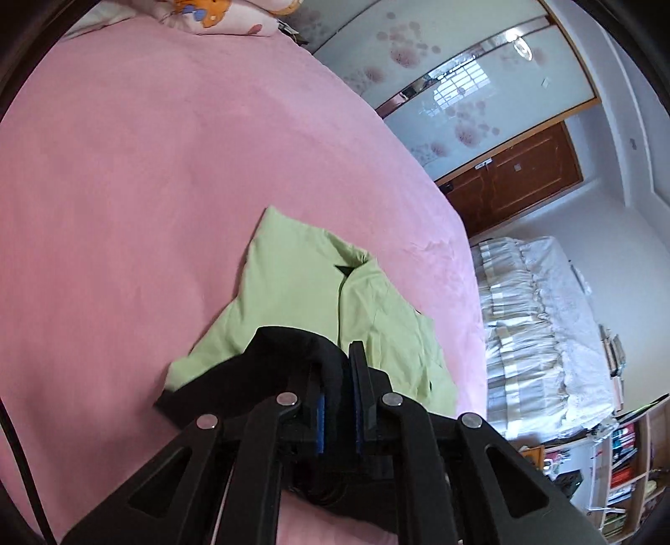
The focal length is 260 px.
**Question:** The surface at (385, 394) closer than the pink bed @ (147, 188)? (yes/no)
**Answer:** Yes

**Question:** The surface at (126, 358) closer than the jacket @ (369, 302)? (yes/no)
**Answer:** Yes

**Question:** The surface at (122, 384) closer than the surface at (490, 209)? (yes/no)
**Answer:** Yes

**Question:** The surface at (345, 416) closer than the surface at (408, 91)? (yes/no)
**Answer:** Yes

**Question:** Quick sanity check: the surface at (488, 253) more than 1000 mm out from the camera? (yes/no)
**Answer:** Yes

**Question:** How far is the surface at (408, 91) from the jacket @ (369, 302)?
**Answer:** 1875 mm

